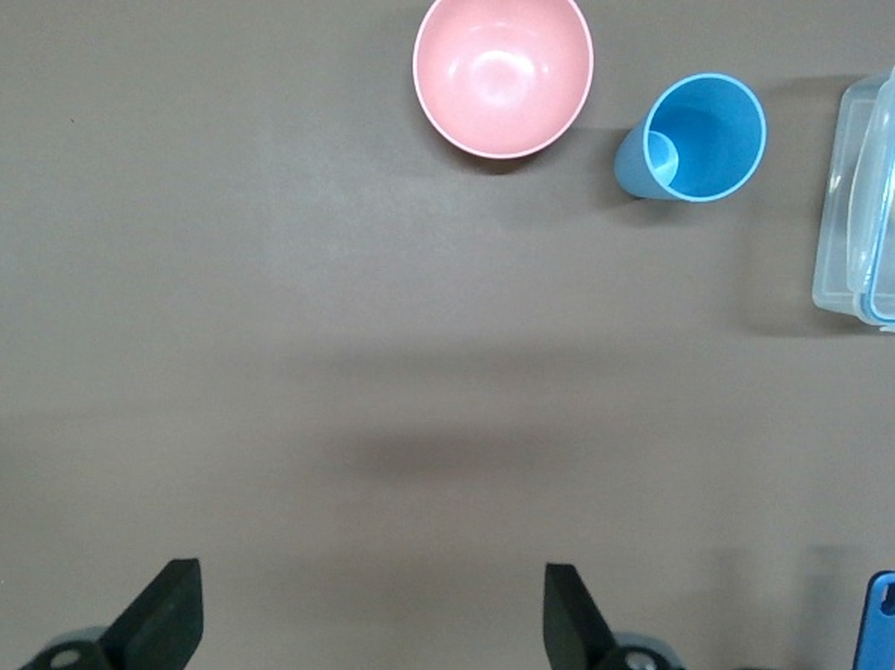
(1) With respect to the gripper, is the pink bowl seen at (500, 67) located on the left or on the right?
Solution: right
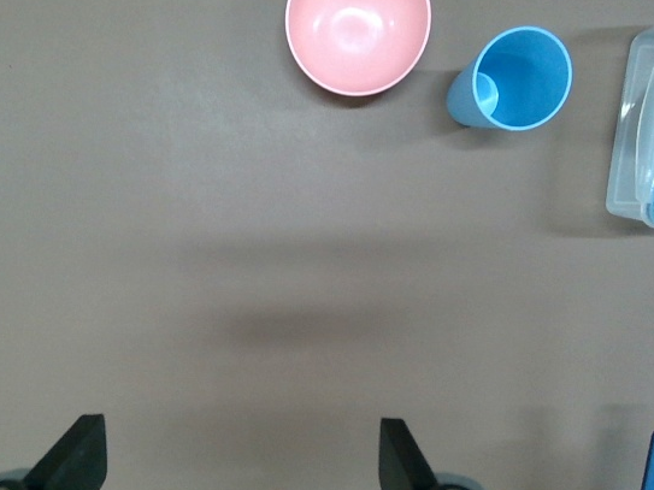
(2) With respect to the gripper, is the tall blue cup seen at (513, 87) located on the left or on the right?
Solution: right
